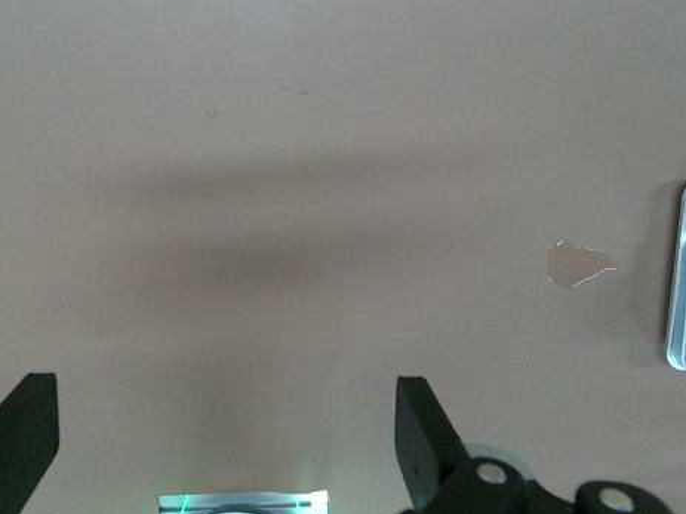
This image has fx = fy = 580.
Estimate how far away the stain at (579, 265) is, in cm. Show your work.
Actual span ~ 4.2 cm
Endpoints: (574, 286), (584, 248)
Apparent span = sqrt((584 - 574)**2 + (286 - 248)**2) = 39 px
Depth = focal length * actual span / apparent span = 580 * 4.2 / 39 = 62.5 cm
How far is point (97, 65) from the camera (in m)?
0.543
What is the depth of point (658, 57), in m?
0.529
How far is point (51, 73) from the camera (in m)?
0.546
